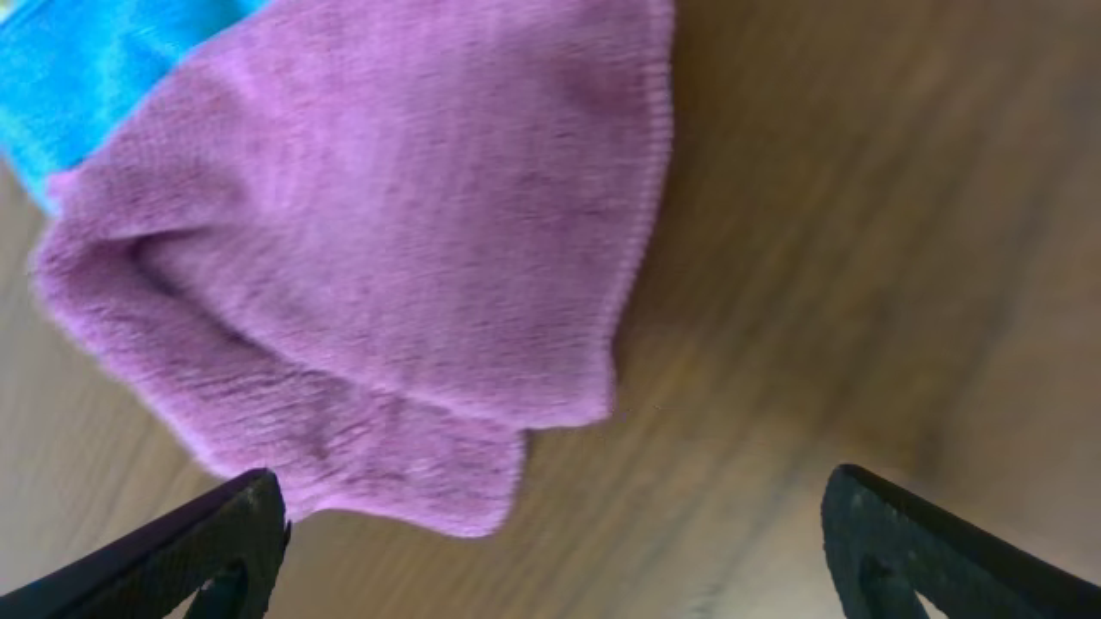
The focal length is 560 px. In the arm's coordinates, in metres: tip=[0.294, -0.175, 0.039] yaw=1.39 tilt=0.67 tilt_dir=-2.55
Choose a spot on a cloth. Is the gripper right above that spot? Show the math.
Cloth: pixel (346, 239)
Going straight down, the gripper lands at: (647, 452)
Offset right in the picture: about -0.082 m
Offset up in the picture: about 0.057 m
Picture right, in the arm's axes = (cos(yaw), sin(yaw)) = (cos(1.39), sin(1.39)) = (0.180, 0.984)
Picture up, in the arm's axes = (-sin(yaw), cos(yaw)) = (-0.984, 0.180)
Move = offset right * picture right + offset up * picture up = -0.082 * (0.180, 0.984) + 0.057 * (-0.984, 0.180) = (-0.071, -0.070) m
Target = tip + move = (0.294, -0.175) + (-0.071, -0.070) = (0.223, -0.245) m
Distance to move = sqrt((-0.071)^2 + (-0.070)^2) = 0.100 m
Lined up (within 0.02 m)? 0.100 >= 0.02, so no
